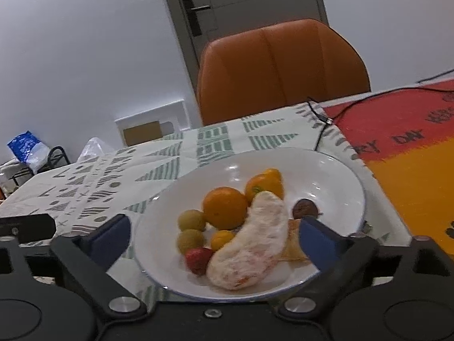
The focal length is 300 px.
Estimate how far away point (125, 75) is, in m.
1.776
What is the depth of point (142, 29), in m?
1.666
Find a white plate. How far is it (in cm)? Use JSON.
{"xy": [345, 179], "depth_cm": 25.5}
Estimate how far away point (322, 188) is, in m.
0.276
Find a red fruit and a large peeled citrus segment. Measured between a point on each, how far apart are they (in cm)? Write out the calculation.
Red fruit: at (197, 259), depth: about 23.4 cm
Large peeled citrus segment: at (253, 243), depth: about 22.1 cm
Difference in the image plane: about 4.8 cm
Depth difference = 23.4 - 22.1 = 1.3 cm
Total distance = sqrt(difference in the image plane^2 + depth difference^2) = sqrt(4.8^2 + 1.3^2) = 5.0 cm
